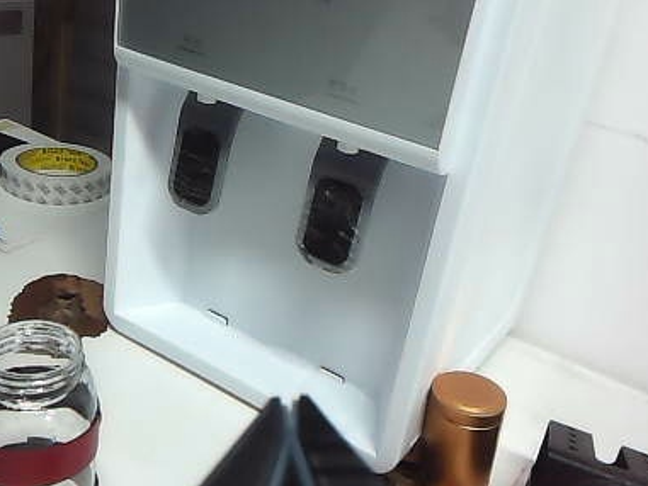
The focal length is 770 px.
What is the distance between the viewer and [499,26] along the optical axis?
0.372m

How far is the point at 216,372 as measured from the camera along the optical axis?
1.708 feet

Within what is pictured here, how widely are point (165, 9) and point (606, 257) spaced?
397mm

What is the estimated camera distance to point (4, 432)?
33.0cm

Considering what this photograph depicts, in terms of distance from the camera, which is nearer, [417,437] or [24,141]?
[417,437]

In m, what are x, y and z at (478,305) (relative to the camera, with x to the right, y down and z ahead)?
(0.104, 0.041, 0.529)

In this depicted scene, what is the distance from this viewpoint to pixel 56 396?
337mm

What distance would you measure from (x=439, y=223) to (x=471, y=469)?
16.5 centimetres

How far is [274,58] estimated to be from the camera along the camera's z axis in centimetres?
41.7

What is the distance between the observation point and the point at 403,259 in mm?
466

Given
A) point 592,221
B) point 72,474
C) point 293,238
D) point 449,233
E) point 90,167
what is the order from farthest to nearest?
1. point 90,167
2. point 592,221
3. point 293,238
4. point 449,233
5. point 72,474

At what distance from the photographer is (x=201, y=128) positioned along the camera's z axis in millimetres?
475

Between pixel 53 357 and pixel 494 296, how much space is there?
32.5 cm

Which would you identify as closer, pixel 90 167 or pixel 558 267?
pixel 558 267

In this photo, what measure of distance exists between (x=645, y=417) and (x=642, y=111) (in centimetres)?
23.0

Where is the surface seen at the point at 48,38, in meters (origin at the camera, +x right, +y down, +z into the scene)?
(-0.756, -0.563, 2.067)

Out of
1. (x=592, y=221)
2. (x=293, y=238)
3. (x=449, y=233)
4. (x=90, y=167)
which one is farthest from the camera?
(x=90, y=167)

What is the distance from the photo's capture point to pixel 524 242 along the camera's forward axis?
1.918 ft

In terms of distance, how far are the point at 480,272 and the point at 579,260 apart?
180 mm

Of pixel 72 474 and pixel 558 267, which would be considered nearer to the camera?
pixel 72 474

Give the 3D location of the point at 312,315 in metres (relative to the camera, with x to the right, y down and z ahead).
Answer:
(-0.008, 0.048, 0.512)

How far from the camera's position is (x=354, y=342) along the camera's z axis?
1.641ft

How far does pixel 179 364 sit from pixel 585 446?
10.41 inches
